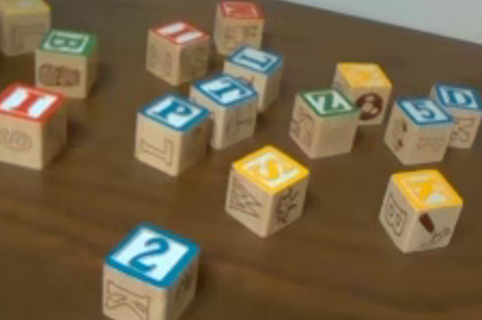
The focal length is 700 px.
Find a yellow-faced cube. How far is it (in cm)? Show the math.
Pixel: (420, 215)
Edges: (381, 211), (461, 211)
Apparent size = 461 - 381 = 80 px
Real size ≈ 4.2 cm
Distance = focal length · real size / apparent size = 700 · 4.2 / 80 = 36.8 cm
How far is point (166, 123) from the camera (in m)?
0.371
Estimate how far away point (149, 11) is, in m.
0.547
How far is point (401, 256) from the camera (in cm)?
36.4
